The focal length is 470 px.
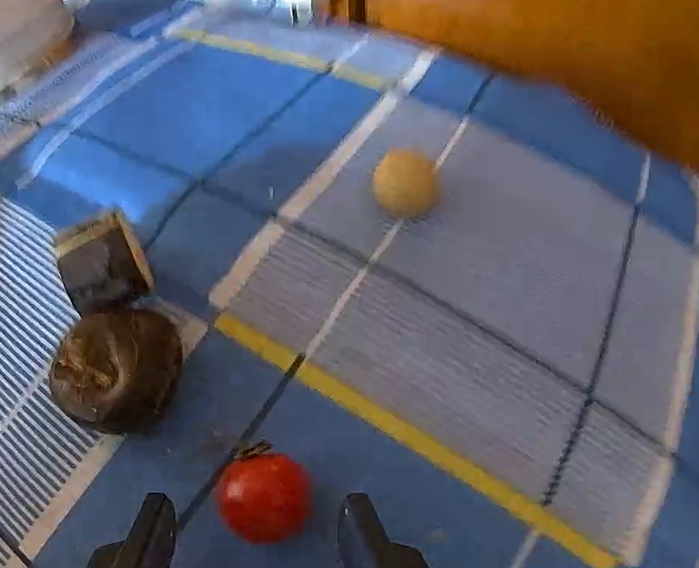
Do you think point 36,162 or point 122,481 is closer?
point 122,481

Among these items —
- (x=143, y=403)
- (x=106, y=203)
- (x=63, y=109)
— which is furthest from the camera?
(x=63, y=109)

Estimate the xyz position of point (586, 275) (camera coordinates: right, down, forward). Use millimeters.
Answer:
(98, -8, 179)

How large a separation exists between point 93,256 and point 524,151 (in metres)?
0.193

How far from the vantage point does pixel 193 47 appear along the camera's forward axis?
262 mm

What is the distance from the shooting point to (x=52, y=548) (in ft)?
0.363

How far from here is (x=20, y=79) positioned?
25.0 centimetres

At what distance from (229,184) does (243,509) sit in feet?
0.438

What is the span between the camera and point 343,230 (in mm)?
183

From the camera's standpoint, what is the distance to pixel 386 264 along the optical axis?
175 millimetres

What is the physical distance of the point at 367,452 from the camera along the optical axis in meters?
0.138

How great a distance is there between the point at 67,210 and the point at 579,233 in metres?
0.225

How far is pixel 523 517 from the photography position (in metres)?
0.129

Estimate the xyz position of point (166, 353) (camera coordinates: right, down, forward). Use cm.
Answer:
(-5.5, 2.0, 13.4)

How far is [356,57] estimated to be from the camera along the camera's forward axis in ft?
0.832

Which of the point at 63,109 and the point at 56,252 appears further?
the point at 63,109

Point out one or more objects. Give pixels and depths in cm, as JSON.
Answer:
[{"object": "blue checked cloth", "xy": [534, 305], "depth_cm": 16.9}]

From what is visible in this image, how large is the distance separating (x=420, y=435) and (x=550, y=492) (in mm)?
49
